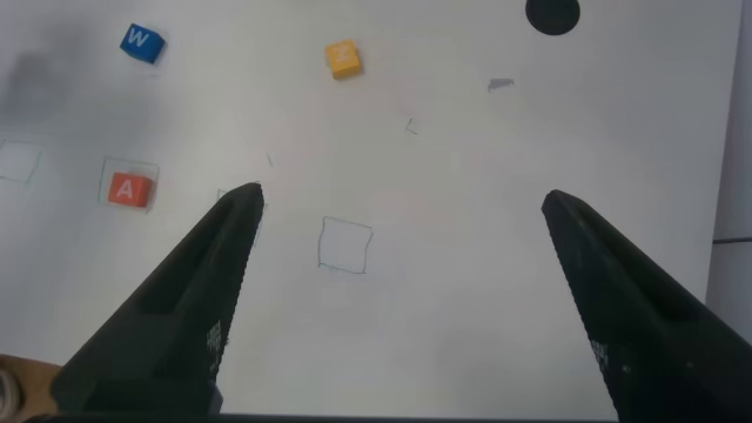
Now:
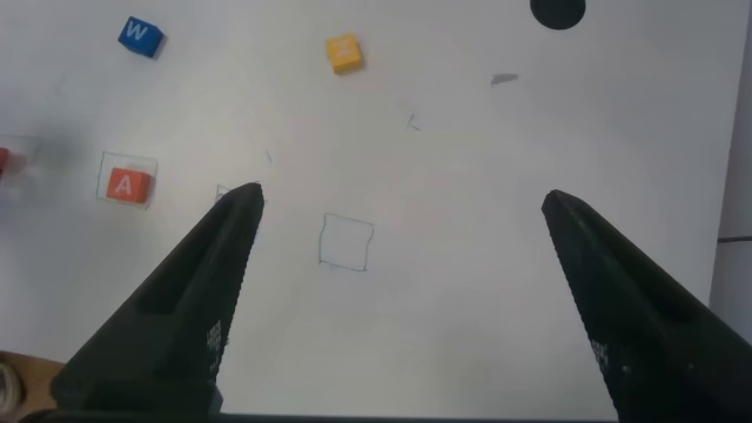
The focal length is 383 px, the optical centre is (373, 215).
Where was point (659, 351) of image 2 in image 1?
on the gripper
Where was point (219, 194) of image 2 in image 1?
[219, 197]
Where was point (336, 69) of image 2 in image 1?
[335, 75]
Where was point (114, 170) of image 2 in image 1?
[115, 175]
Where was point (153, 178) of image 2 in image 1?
[154, 182]
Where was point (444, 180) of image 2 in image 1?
[442, 183]
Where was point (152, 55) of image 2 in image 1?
[153, 62]
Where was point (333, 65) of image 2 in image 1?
[332, 70]
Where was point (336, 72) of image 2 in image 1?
[335, 77]
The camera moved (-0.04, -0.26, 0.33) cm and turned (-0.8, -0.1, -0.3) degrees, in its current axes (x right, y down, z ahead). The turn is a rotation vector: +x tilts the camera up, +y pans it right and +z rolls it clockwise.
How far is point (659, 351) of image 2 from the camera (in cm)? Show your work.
Same point in image 1: it moves with the camera, so can't triangulate
Depth: about 7.2 cm
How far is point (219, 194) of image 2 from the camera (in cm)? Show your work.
Same point in image 1: (219, 197)
Lens distortion: small
Without the rotation = (219, 197) rotated by (0.8, 0.1, 0.3) degrees = (220, 191)
Disparity in y = 191 - 194 = -3 px, too small to triangulate
Depth: about 37.8 cm
